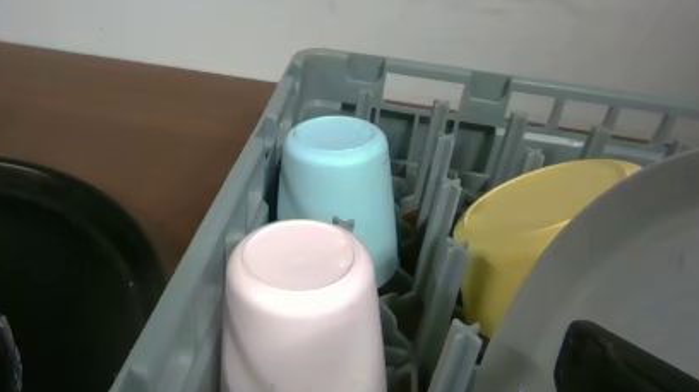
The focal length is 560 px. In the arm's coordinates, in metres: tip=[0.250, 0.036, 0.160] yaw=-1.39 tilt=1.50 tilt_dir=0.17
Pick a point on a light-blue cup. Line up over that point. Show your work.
Light-blue cup: pixel (336, 161)
Going straight down, the gripper lands: below the picture
Gap right in the picture: about 0.033 m
Gap up in the picture: about 0.181 m
Picture right, in the arm's axes = (cos(yaw), sin(yaw)) = (cos(-1.39), sin(-1.39)) = (0.180, -0.984)
Picture up, in the arm's axes = (-sin(yaw), cos(yaw)) = (0.984, 0.180)
Move = gap right * picture right + gap up * picture up = 0.033 * (0.180, -0.984) + 0.181 * (0.984, 0.180) = (0.184, 0.000) m
New position = tip + move = (0.250, 0.036) + (0.184, 0.000) = (0.434, 0.036) m
Length of the move = sqrt(0.184^2 + 0.000^2) = 0.184 m
Lined up before moving (within 0.02 m)? 0.184 >= 0.02, so no
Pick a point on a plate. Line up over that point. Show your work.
Plate: pixel (689, 262)
Going straight down, the gripper lands: below the picture
Gap right in the picture: about 0.146 m
Gap up in the picture: about 0.084 m
Picture right, in the arm's axes = (cos(yaw), sin(yaw)) = (cos(-1.39), sin(-1.39)) = (0.180, -0.984)
Picture up, in the arm's axes = (-sin(yaw), cos(yaw)) = (0.984, 0.180)
Move = gap right * picture right + gap up * picture up = 0.146 * (0.180, -0.984) + 0.084 * (0.984, 0.180) = (0.109, -0.129) m
New position = tip + move = (0.250, 0.036) + (0.109, -0.129) = (0.359, -0.093) m
Length of the move = sqrt(0.109^2 + (-0.129)^2) = 0.169 m
Lined up before moving (within 0.02 m)? 0.169 >= 0.02, so no
